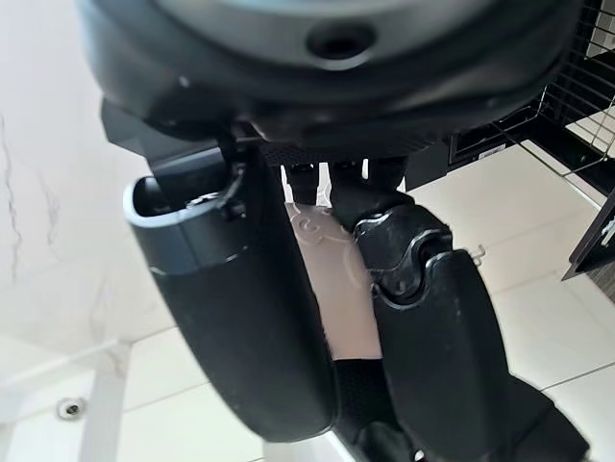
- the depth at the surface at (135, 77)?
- 0.047 metres, roughly.
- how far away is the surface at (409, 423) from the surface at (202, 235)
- The distance is about 0.090 metres.
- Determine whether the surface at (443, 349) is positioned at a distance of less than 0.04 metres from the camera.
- nope
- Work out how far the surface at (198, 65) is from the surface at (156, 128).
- About 0.018 metres.
